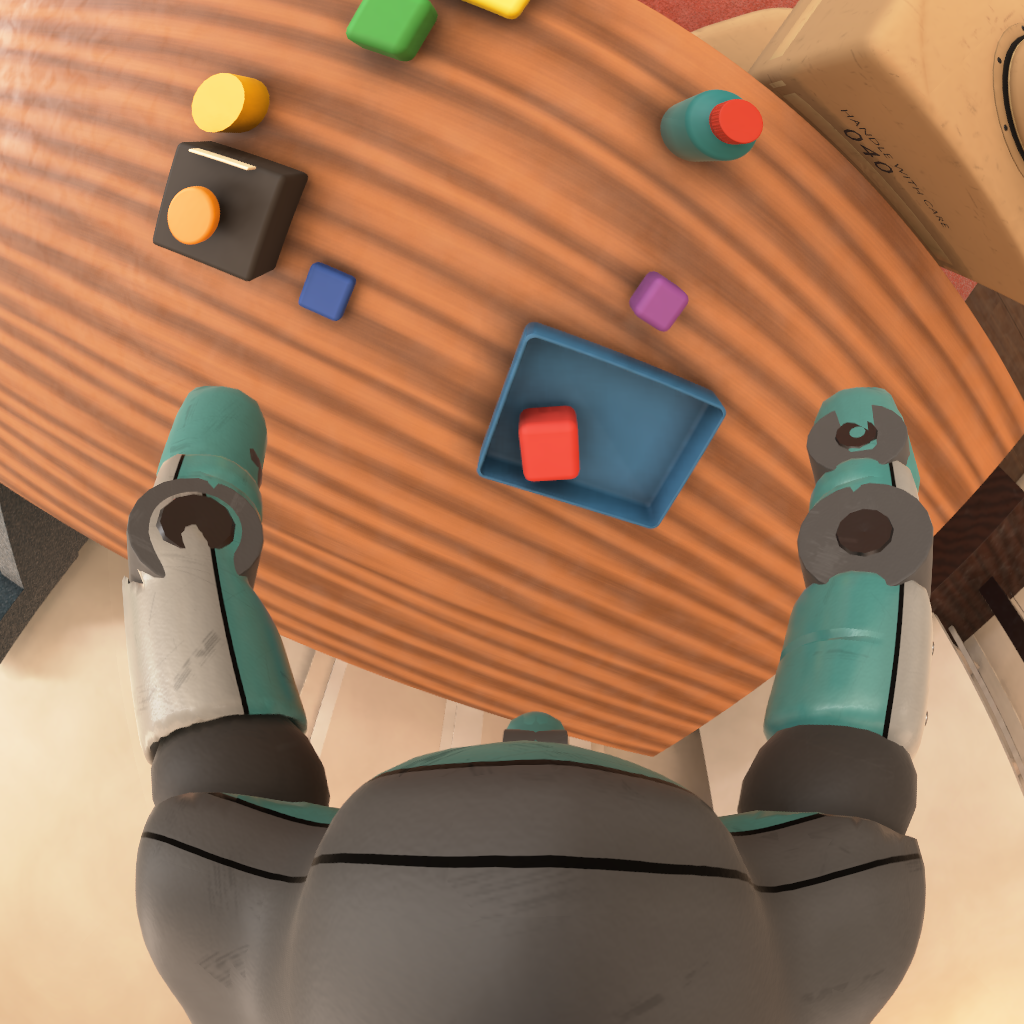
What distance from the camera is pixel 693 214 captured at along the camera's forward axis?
412mm

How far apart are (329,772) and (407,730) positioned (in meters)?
0.30

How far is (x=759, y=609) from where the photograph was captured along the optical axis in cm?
72.9

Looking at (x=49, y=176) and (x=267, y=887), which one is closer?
(x=267, y=887)

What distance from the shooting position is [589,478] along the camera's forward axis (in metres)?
0.60

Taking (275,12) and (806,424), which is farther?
(806,424)

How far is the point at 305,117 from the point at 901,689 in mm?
561

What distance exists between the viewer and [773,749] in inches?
2.14

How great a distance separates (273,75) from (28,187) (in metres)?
0.39

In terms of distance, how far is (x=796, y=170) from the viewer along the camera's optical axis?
1.211ft

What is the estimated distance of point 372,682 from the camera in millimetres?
1575

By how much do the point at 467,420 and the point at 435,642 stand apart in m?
0.40

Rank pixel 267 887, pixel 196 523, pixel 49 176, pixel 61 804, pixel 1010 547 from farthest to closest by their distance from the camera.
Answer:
pixel 1010 547 > pixel 61 804 > pixel 49 176 > pixel 196 523 > pixel 267 887

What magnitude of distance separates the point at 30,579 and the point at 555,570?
1467mm

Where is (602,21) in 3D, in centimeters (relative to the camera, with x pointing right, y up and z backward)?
(8.0, 43.2, -30.3)

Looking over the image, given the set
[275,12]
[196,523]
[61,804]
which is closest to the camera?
[196,523]

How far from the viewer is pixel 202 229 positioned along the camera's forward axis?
0.34m

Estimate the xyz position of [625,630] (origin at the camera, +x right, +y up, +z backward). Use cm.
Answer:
(17.4, -18.2, -76.4)

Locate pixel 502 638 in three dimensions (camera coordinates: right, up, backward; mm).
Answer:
(-15, -197, -785)

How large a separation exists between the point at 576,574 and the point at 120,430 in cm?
68.4

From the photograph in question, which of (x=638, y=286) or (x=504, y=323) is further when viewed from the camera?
(x=504, y=323)

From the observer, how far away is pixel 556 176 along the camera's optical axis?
0.40 metres

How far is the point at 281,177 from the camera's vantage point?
1.156ft
